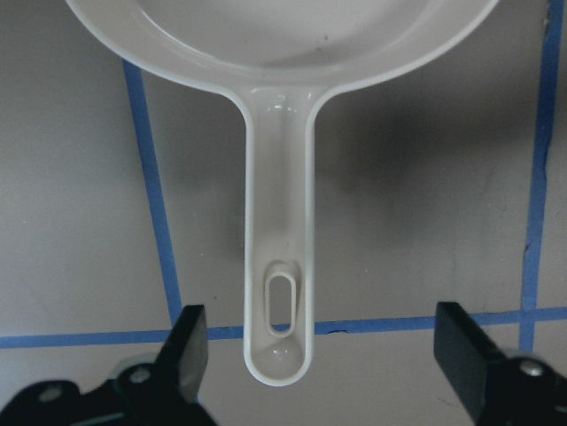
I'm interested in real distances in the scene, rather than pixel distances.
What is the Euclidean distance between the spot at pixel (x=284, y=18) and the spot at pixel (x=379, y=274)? about 17 cm
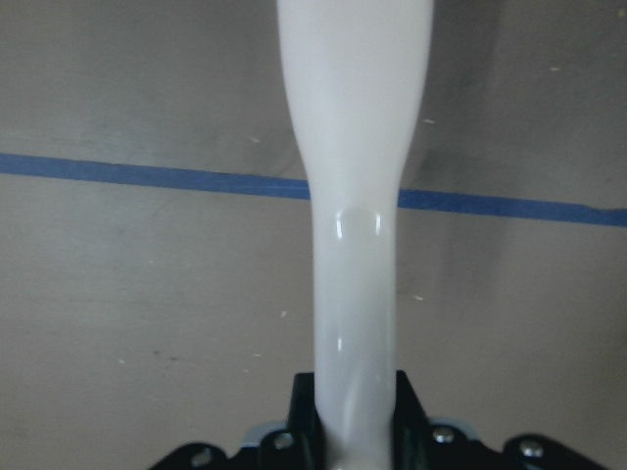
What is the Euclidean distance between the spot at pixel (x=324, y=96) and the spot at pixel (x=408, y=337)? about 17 cm
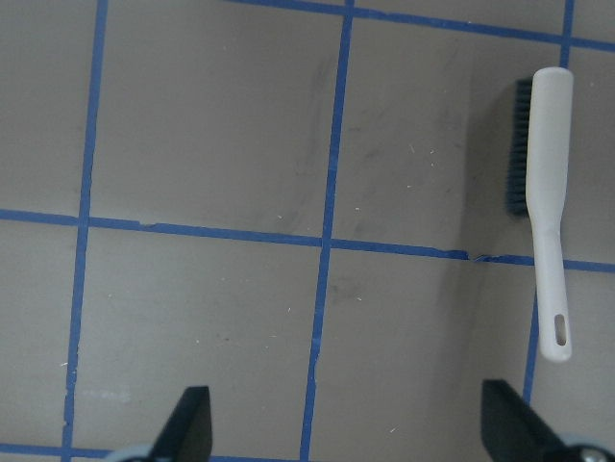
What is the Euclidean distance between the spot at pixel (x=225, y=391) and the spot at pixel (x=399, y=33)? about 41 cm
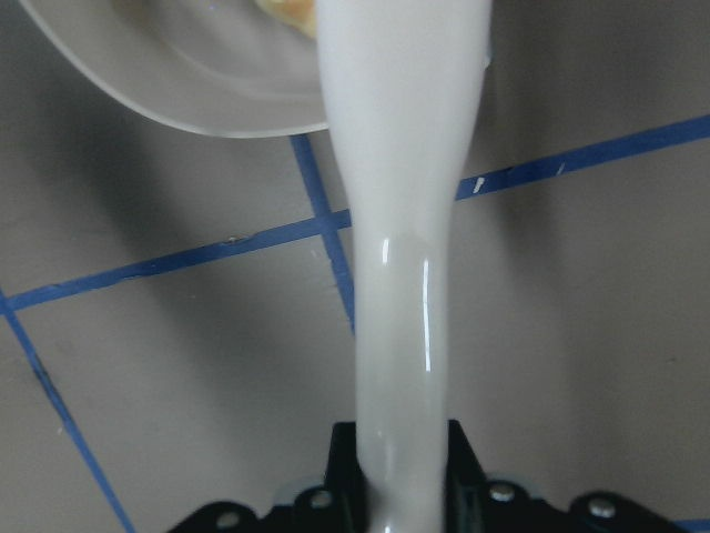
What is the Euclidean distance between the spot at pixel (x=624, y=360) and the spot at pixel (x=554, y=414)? about 5 cm
